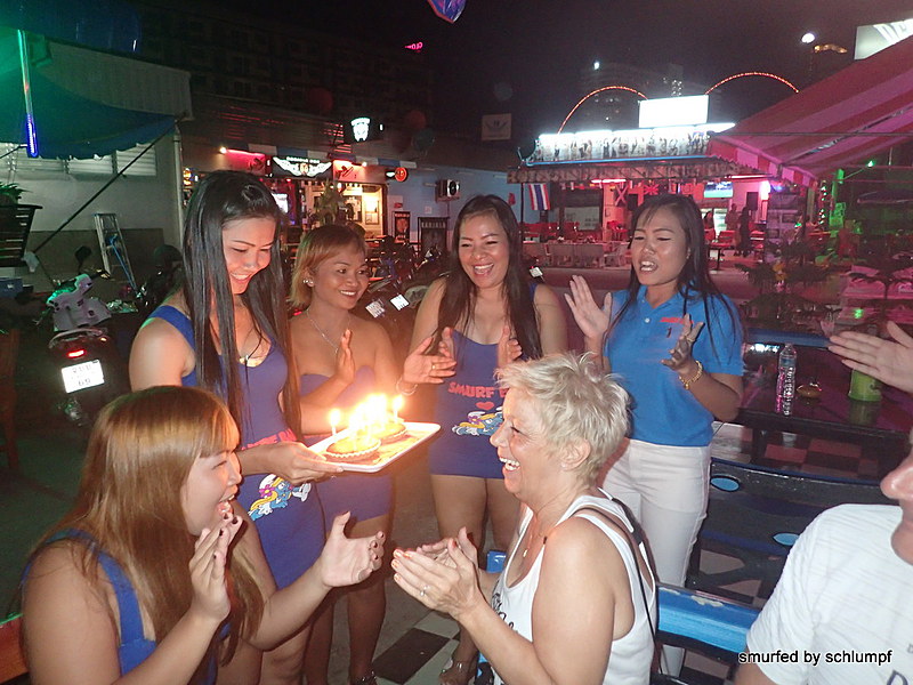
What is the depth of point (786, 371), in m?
2.365
